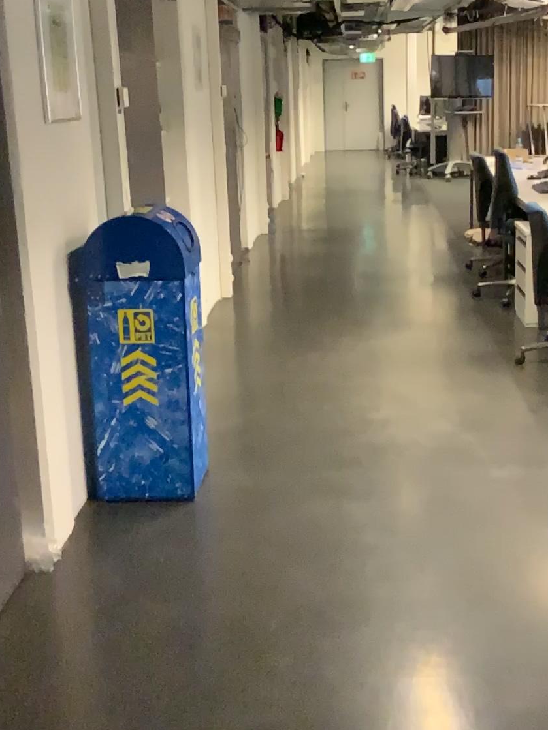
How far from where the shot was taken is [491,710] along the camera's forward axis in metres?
2.56

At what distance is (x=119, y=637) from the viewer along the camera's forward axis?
3014 millimetres

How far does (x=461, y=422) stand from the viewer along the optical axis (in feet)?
15.2

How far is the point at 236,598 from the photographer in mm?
3209

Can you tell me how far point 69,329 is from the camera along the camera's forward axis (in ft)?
12.9

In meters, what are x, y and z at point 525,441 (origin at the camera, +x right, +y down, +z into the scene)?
(1.06, 0.33, 4.37)

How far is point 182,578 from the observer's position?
336 centimetres

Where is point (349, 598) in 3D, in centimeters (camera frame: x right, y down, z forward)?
(23, 70, 317)

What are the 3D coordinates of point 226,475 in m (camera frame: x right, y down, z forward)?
(-0.19, 0.44, 4.20)

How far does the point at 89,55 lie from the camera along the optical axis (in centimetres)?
397

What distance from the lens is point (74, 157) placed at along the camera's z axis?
3911 mm

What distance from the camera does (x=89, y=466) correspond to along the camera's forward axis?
3.96m
